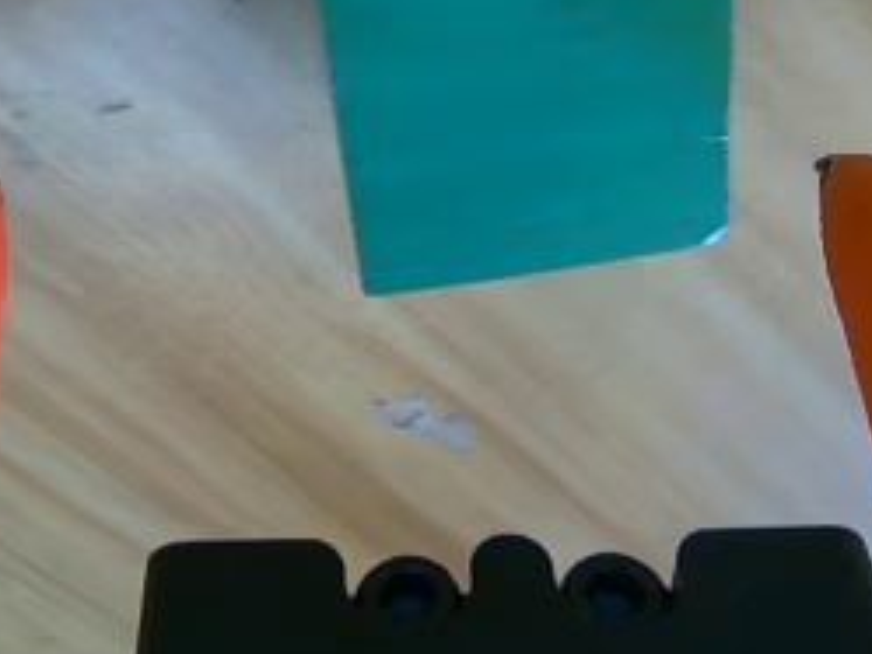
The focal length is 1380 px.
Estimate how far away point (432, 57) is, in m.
0.134
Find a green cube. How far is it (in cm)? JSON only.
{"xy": [516, 33], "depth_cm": 13.4}
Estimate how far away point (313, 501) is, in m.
0.217
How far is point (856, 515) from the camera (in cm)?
23.1
